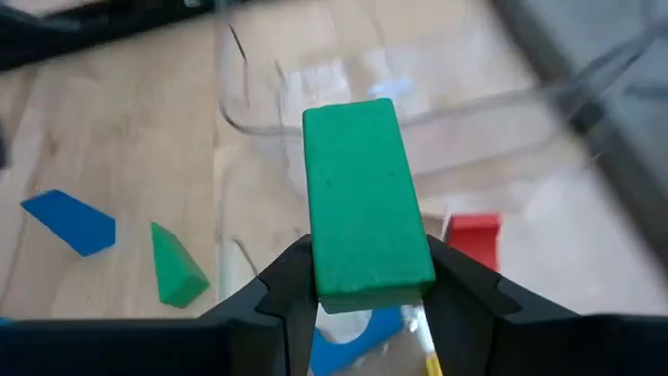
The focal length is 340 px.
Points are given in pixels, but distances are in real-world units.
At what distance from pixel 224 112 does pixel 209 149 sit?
0.044 meters

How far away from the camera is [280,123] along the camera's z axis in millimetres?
317

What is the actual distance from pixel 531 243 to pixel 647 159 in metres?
0.090

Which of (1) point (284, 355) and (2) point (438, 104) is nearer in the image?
(1) point (284, 355)

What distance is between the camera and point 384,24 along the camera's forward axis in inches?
14.03

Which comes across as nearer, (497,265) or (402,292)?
(402,292)

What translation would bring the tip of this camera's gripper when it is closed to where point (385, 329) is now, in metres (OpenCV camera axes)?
(0.017, 0.060, 0.080)

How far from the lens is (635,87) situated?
224mm

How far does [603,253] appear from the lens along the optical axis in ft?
0.726

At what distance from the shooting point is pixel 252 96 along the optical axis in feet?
1.114

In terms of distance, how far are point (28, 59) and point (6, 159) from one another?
0.152 meters

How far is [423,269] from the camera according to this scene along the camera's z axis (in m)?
0.080

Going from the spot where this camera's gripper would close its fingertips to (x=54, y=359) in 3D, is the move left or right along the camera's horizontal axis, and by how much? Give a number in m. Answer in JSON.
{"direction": "left", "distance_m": 0.042}

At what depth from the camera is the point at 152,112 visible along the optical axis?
1.157ft

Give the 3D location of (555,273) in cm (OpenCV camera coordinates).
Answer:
(14.4, 5.5, 22.0)

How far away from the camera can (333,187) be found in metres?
0.091

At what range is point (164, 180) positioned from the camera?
0.309m

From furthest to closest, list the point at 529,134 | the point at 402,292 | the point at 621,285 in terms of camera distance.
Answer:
the point at 529,134
the point at 621,285
the point at 402,292

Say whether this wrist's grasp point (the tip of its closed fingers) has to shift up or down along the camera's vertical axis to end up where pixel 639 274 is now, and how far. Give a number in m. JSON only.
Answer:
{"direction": "down", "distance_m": 0.035}

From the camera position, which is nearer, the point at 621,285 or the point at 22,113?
the point at 621,285

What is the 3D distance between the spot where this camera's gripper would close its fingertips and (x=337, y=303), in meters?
0.027

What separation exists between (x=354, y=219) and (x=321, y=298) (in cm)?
2.1

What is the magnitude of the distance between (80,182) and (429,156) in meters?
0.326

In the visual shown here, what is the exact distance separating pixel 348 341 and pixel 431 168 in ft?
0.482

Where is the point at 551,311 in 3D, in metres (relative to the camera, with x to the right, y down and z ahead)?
(0.039, 0.022, 0.060)

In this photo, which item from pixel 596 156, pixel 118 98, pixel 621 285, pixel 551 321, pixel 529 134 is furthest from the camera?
pixel 118 98

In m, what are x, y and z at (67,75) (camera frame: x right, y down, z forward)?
(-0.325, -0.137, 0.407)
